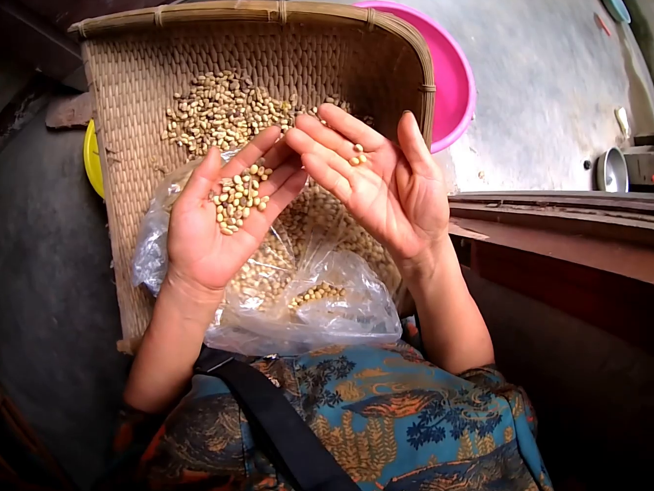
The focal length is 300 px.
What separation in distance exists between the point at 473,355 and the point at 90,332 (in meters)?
1.108

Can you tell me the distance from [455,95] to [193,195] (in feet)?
1.997

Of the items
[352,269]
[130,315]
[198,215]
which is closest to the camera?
[198,215]

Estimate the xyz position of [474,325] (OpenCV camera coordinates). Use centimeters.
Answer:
(16.4, 8.8, 29.8)

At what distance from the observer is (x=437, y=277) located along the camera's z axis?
27.6 cm

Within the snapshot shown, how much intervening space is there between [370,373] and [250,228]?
15.6 centimetres

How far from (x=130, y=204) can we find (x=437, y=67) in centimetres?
67.5

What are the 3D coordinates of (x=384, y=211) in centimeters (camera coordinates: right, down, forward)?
(4.9, -2.9, 25.3)

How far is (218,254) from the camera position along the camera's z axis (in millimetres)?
251

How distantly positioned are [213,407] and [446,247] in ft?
0.795

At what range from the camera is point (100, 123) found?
0.277 m

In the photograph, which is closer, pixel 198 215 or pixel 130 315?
pixel 198 215

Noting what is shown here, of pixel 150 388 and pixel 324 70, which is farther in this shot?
pixel 324 70

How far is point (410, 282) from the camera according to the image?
290 millimetres

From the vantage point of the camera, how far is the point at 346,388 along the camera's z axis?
0.203 meters

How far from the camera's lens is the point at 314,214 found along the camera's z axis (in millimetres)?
333

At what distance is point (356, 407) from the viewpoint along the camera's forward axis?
0.633 feet

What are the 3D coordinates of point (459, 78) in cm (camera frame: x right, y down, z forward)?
(29.9, -36.9, 55.2)

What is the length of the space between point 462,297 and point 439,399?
0.128m

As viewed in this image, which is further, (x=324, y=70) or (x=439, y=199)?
(x=324, y=70)

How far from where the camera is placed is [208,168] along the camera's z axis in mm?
235

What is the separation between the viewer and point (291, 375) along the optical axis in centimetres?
22.6

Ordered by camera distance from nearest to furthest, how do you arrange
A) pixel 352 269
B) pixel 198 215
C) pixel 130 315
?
pixel 198 215, pixel 352 269, pixel 130 315
